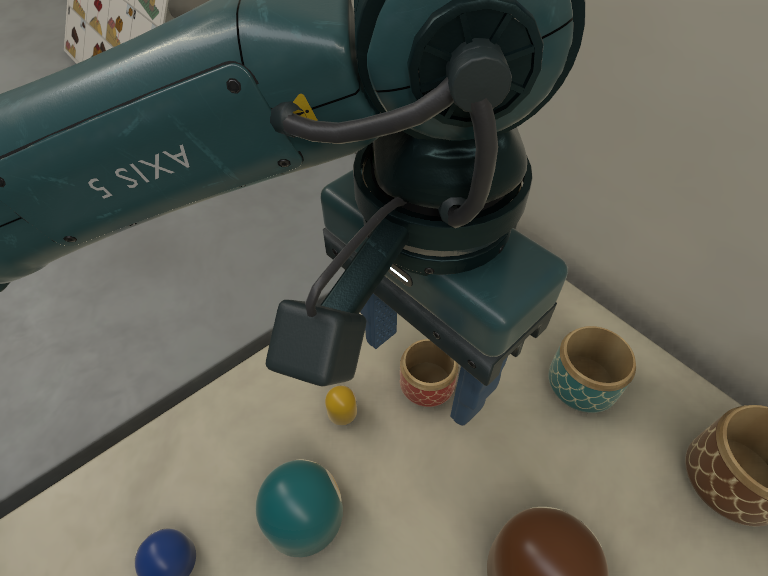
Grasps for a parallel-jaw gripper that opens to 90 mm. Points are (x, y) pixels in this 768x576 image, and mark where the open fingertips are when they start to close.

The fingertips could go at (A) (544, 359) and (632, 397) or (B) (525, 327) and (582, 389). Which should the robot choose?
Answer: A

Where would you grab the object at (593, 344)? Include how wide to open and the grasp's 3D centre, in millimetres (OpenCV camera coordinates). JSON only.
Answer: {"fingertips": [[548, 348], [632, 397]], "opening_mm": 90, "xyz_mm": [207, 85, 513]}

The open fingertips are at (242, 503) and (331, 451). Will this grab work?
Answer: No

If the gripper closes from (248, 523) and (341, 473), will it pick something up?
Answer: Yes

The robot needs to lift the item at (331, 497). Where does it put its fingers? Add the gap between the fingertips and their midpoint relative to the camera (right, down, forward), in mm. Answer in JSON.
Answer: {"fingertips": [[249, 535], [346, 477]], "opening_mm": 90, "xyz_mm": [-72, 185, 431]}

